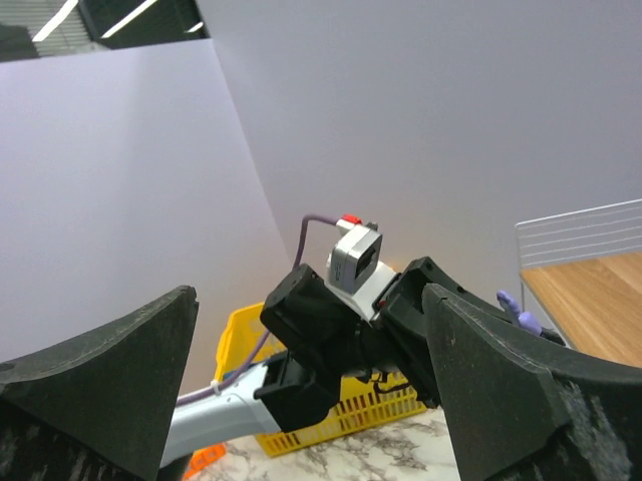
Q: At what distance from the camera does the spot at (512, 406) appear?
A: about 7.8 centimetres
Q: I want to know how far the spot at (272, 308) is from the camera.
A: about 36.3 centimetres
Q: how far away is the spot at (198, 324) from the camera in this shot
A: about 103.2 centimetres
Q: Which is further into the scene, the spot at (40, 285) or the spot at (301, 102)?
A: the spot at (301, 102)
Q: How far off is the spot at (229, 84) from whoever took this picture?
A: about 111.5 centimetres
